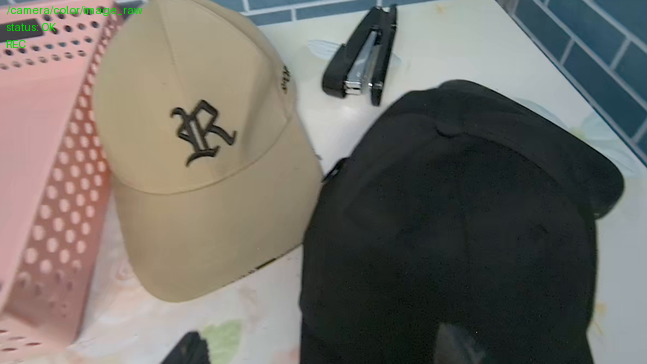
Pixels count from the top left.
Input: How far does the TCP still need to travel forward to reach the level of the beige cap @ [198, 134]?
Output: 192 millimetres
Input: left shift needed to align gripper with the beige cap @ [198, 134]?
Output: yep
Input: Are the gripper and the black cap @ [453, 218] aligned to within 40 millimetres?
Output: nope
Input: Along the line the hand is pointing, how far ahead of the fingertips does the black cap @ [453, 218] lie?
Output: 91 millimetres
